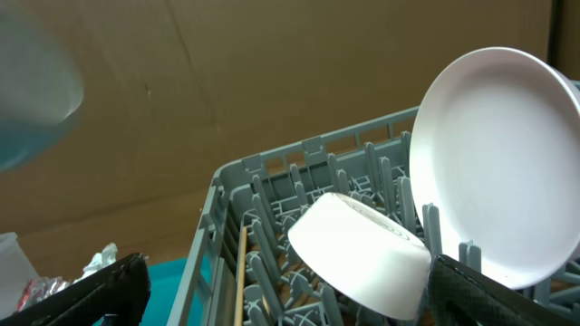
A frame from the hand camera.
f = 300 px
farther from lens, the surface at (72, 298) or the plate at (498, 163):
the plate at (498, 163)
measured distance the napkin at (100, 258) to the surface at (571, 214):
477 millimeters
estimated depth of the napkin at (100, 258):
383 millimeters
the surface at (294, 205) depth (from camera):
452 millimeters
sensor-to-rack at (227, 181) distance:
431 millimeters
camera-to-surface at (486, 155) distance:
248 millimeters
